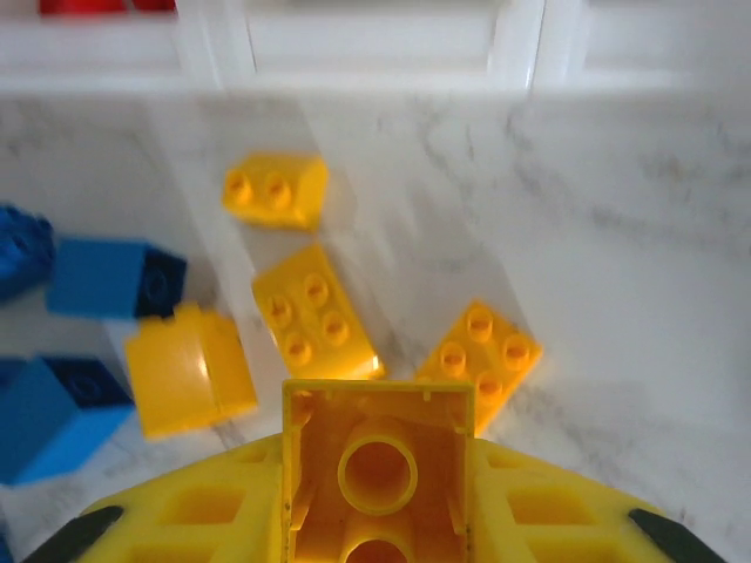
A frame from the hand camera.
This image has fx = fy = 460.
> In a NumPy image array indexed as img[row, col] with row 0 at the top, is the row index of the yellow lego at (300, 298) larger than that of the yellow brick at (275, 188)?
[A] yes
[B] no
A
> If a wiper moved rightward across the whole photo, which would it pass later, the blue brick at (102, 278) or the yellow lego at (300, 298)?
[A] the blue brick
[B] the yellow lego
B
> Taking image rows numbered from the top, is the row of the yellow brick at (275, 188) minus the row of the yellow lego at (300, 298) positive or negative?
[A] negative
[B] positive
A
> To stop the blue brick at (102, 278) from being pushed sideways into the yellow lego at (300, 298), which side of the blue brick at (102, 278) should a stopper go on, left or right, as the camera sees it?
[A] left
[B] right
B
